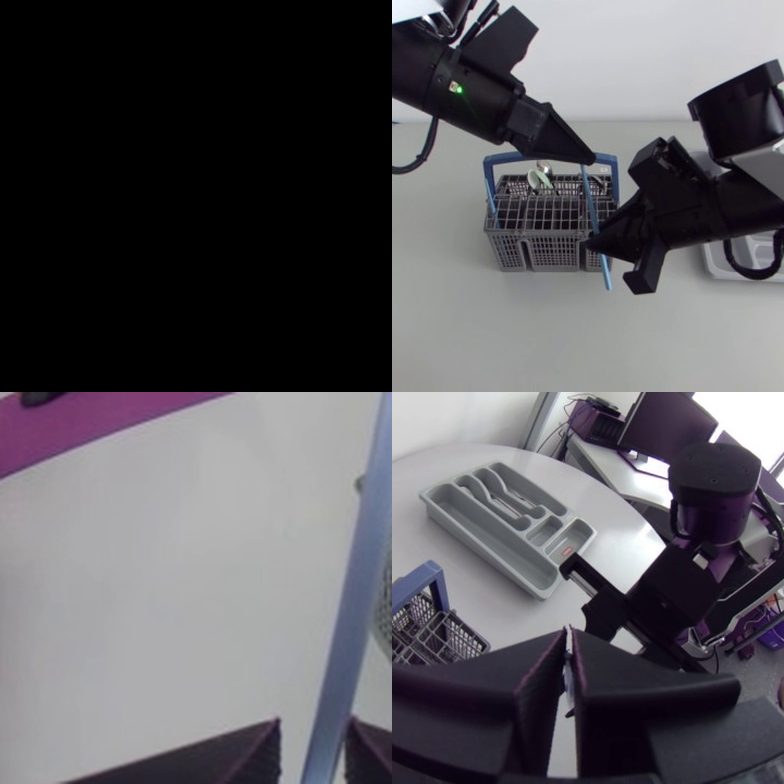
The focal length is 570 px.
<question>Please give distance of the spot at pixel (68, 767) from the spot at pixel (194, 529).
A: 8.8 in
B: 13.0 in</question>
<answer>A</answer>
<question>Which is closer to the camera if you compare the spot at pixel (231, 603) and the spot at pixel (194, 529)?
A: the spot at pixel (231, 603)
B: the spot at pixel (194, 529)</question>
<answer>A</answer>
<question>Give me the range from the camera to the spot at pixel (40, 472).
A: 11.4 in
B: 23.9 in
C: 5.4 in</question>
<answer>B</answer>
